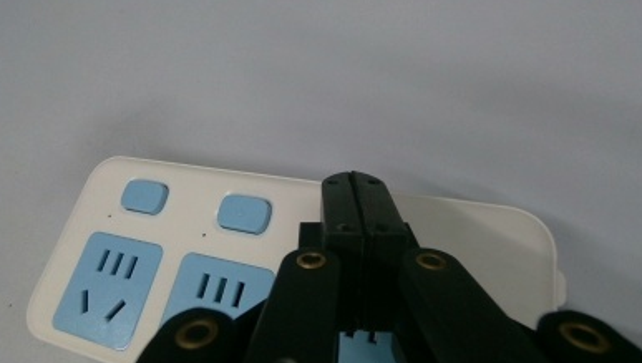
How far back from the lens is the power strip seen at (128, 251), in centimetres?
12.4 cm or so.
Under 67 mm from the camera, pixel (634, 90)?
no
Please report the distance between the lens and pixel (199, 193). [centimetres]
Approximately 12.6 cm.
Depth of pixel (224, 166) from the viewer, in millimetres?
Estimated at 163 mm.
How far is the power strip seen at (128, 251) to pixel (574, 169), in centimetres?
About 15.9 cm, straight-line.
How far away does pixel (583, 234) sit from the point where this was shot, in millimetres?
Close to 121 mm.
